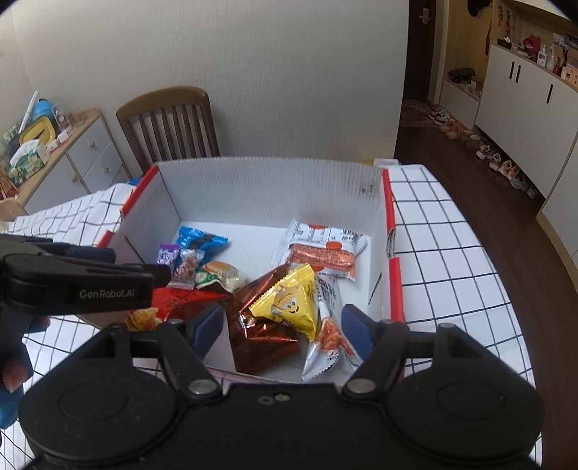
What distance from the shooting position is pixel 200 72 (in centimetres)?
80.9

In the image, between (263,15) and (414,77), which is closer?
(263,15)

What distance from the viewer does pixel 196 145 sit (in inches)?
38.62

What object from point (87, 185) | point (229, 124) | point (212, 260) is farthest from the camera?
point (229, 124)

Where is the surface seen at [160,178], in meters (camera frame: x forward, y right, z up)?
(0.310, -0.156, 0.086)

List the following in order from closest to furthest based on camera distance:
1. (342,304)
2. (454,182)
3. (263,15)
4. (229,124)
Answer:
(342,304)
(263,15)
(229,124)
(454,182)

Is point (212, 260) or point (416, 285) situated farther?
point (212, 260)

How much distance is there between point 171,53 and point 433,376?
1091 millimetres

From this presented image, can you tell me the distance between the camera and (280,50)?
772mm

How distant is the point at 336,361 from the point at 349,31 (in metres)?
1.021

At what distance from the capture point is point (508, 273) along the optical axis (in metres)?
1.052

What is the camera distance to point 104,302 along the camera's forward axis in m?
0.111

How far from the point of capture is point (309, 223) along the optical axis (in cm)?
31.5

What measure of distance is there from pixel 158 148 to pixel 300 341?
1.092m

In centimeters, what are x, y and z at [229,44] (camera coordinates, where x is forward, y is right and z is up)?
(73.8, -18.9, 71.2)

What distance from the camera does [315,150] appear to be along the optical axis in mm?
1124

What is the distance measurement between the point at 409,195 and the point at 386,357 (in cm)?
36.4

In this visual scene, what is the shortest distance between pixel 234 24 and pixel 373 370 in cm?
102.2

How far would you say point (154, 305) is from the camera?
22.4cm

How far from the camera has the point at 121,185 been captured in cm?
43.6

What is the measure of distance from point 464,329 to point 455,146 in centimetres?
219.4

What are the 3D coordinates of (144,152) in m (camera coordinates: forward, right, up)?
(1.023, -0.611, 0.416)

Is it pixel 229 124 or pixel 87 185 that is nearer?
pixel 87 185
